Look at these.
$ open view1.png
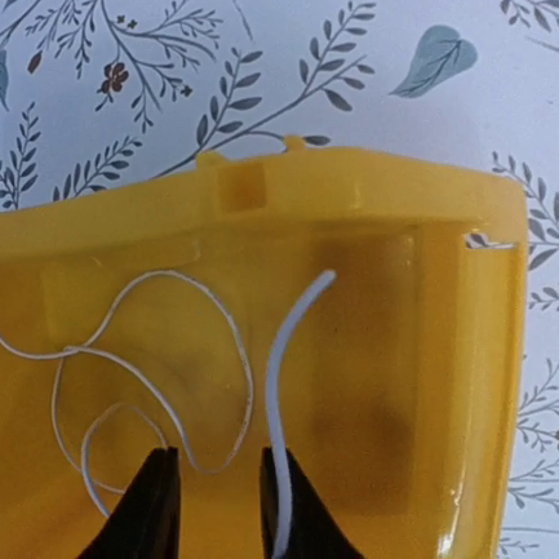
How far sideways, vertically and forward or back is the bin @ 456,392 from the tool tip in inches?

right by 2.0, up by 0.9 and back by 0.1

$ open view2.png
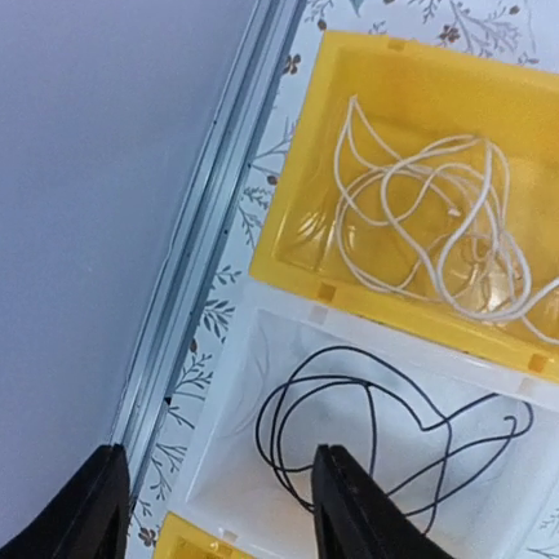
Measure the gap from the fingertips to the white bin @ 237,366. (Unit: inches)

3.5

